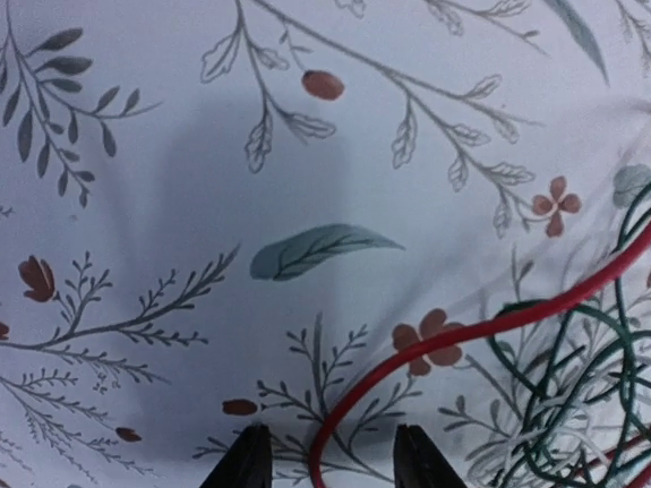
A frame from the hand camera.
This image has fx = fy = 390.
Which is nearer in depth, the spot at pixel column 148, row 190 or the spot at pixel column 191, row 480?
the spot at pixel column 148, row 190
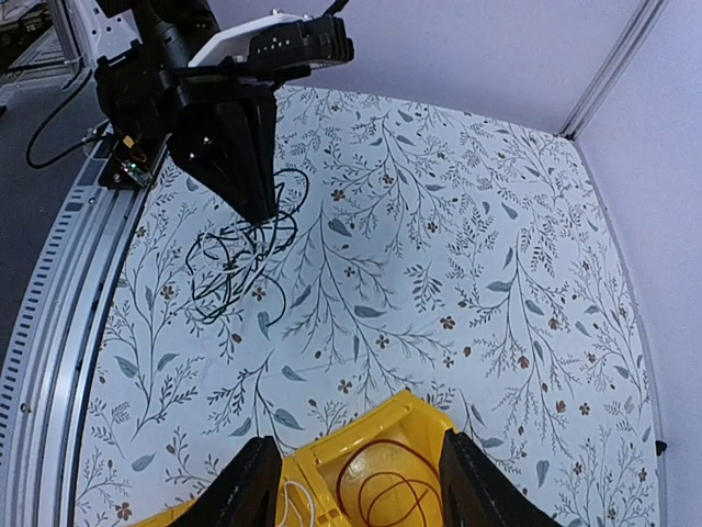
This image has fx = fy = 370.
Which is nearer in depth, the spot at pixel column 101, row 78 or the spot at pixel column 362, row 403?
the spot at pixel column 101, row 78
